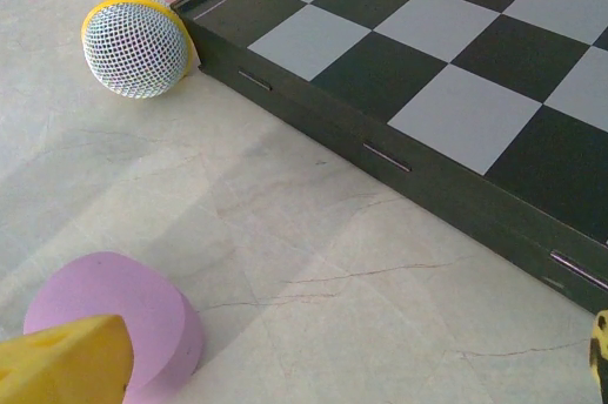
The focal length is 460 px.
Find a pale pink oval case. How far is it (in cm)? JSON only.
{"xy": [102, 282], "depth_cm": 15.6}
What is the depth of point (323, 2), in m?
0.221
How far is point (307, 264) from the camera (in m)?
0.181
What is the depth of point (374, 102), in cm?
17.5
